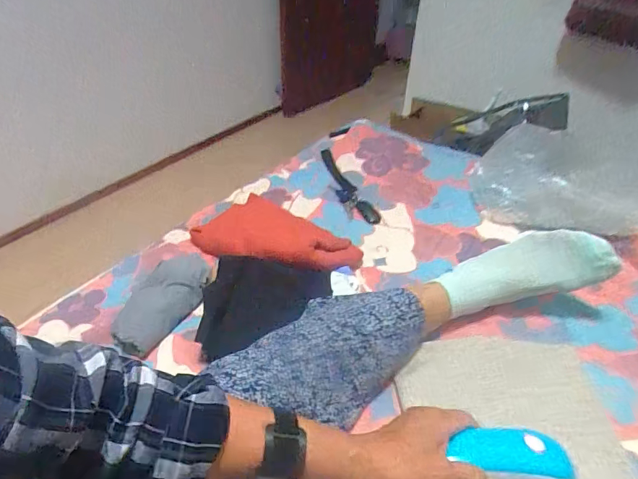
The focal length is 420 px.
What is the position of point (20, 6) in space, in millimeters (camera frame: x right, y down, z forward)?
(-350, -274, 467)

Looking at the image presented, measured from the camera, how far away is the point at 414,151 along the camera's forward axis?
37.37 inches

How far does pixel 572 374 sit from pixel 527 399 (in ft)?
0.256

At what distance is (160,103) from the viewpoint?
19.04 inches

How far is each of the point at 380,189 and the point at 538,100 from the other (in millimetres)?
719

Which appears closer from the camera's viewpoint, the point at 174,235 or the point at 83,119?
the point at 83,119

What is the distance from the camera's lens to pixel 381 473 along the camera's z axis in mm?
363

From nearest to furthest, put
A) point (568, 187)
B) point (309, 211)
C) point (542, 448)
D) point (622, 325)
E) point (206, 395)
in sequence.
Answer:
point (206, 395) → point (542, 448) → point (622, 325) → point (568, 187) → point (309, 211)

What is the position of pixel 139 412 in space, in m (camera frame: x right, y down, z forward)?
(-0.137, 0.132, 0.311)

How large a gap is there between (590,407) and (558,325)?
130 mm

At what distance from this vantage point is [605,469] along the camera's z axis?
1.584 ft

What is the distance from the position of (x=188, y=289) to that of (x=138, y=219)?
110.8cm

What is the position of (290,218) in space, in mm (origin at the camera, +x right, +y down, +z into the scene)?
(-54, -37, 764)

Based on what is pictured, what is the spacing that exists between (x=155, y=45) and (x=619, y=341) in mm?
682

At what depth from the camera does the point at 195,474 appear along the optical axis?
318 millimetres

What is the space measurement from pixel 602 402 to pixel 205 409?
18.88 inches

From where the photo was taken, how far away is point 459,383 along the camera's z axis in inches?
21.79

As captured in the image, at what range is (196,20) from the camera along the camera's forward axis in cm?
28.0

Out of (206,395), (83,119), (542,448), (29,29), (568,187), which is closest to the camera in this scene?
(206,395)

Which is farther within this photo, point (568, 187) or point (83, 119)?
point (568, 187)

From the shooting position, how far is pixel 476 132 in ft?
4.528

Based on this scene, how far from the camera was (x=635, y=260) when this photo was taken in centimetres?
70.9

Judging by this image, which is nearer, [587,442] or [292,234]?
[587,442]
